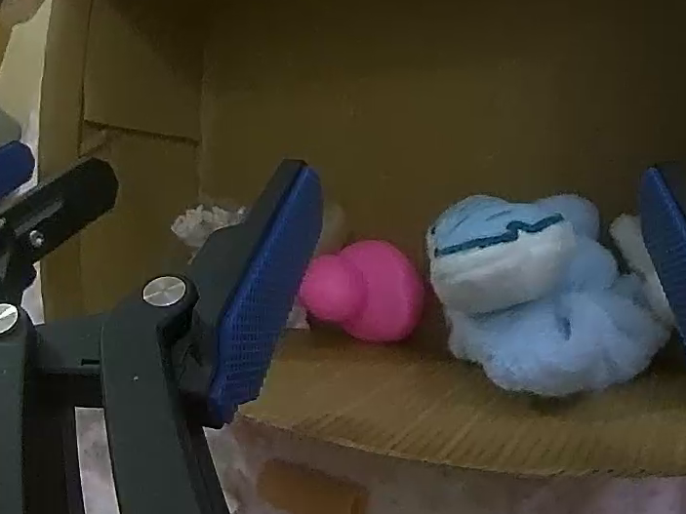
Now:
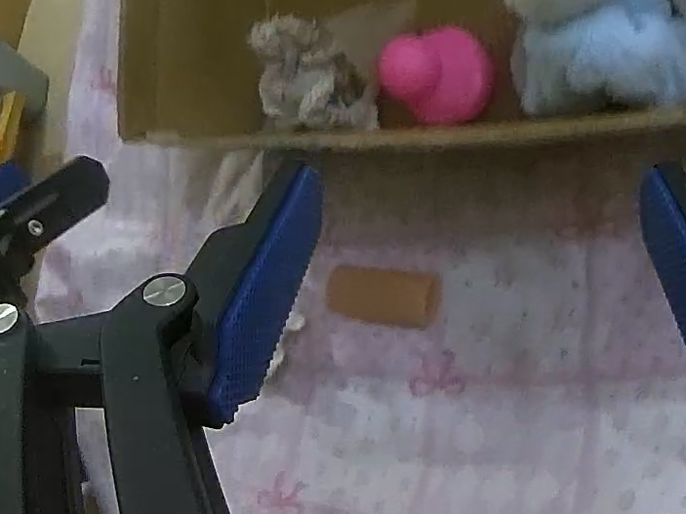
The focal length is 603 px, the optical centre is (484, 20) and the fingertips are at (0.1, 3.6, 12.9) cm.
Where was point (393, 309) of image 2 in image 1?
[322, 511]
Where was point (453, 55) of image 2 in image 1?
[380, 279]
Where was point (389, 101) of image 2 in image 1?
[316, 321]
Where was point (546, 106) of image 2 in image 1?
[472, 366]
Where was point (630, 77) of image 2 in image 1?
[552, 385]
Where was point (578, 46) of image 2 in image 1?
[497, 352]
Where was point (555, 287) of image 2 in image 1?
out of view
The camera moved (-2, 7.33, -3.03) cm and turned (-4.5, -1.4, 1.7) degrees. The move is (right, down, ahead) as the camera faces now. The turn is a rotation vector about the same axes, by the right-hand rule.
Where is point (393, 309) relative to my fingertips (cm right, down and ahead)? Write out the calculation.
In image 1: (322, 511)
Lens distortion: too large to triangulate
Depth by eye: about 23.5 cm
Right of the camera: about -3.9 cm
Down from the camera: about 12.4 cm
From the fingertips = (right, down, depth) - fingertips = (-3.9, 12.4, 23.5) - (0.1, 3.6, 12.9) = (-4.0, 8.8, 10.6) cm
If I closed now, would that point be between the fingertips? no
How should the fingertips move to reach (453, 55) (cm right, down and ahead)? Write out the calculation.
In image 1: (380, 279)
Lens distortion: too large to triangulate
Depth by eye: about 26.2 cm
Right of the camera = (x - centre x) * depth / focal length = (453 - 484) * 26.2 / 603 = -1.3 cm
Down from the camera = (y - centre y) * depth / focal length = (55 - 20) * 26.2 / 603 = 1.5 cm
From the fingertips = (right, down, depth) - fingertips = (-1.3, 1.5, 26.2) - (0.1, 3.6, 12.9) = (-1.4, -2.1, 13.3) cm
If I closed now, would that point be between the fingertips? no
